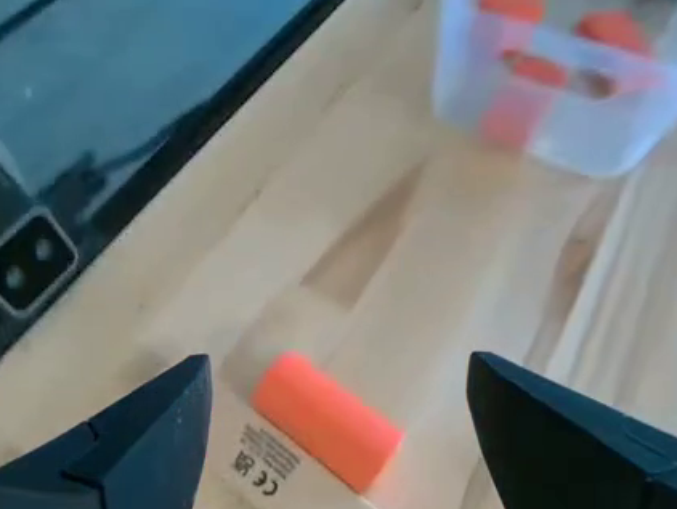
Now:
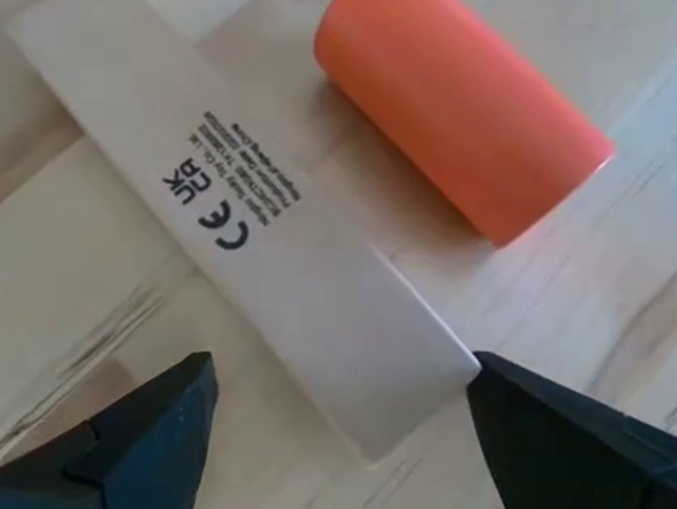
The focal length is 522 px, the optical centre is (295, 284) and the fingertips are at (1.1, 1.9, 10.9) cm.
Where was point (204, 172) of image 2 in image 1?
[250, 457]
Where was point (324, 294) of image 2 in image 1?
out of view
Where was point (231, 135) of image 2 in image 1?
[260, 435]
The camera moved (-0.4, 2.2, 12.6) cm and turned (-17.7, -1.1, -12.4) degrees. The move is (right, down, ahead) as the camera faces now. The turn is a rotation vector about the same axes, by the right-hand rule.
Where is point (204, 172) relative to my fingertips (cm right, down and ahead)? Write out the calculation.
In image 1: (250, 457)
Lens distortion: small
With the camera's turn undone = (250, 457) rotated by (17.7, 1.1, 12.4) degrees = (245, 279)
Disparity in y = 279 - 172 = 107 px
Pixels from centre = 279 - 284 = -5 px
Depth = (focal length × move down - pixels from centre × move ahead) / disparity = (522 × 2.2 - (-5) × 12.6) / 107 = (1148.4 - (-63)) / 107 = 1211.4 / 107 = 11.3 cm
Right of the camera = (x - centre x) × depth / focal length = (204 - 295) × 11.3 / 522 = -2.0 cm
Down from the camera = (y - centre y) × depth / focal length = (172 - 284) × 11.3 / 522 = -2.4 cm
From the fingertips = (right, down, depth) - fingertips = (-2.0, -2.4, 11.3) - (1.1, 1.9, 10.9) = (-3.1, -4.3, 0.4) cm
Between the fingers? no
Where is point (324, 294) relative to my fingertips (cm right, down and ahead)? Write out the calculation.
In image 1: out of view, so can't triangulate
Depth ≈ 10.4 cm
Right of the camera = (x - centre x) × depth / focal length = (324 - 295) × 10.4 / 522 = 0.6 cm
Down from the camera = (y - centre y) × depth / focal length = (294 - 284) × 10.4 / 522 = 0.2 cm
From the fingertips = (right, down, depth) - fingertips = (0.6, 0.2, 10.4) - (1.1, 1.9, 10.9) = (-0.5, -1.7, -0.5) cm
Between the fingers? maybe
